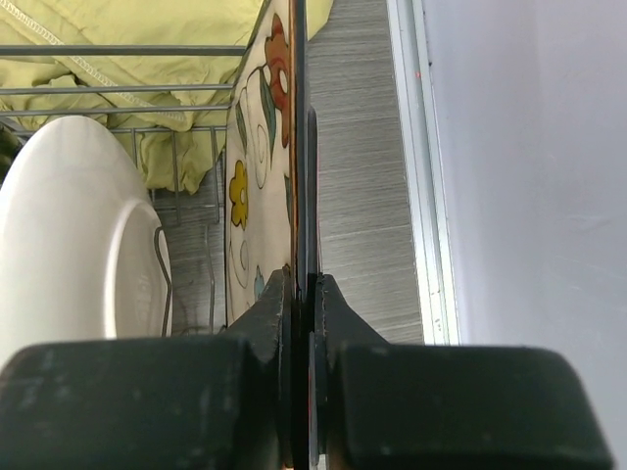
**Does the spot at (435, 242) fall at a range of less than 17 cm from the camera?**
No.

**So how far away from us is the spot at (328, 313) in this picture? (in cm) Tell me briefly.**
Estimated at 9.9 cm.

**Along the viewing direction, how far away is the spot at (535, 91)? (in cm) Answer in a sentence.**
The depth is 25.1 cm.

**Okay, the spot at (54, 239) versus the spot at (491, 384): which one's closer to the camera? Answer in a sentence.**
The nearer one is the spot at (491, 384).

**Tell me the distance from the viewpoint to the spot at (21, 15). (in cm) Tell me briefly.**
Estimated at 27.3 cm.

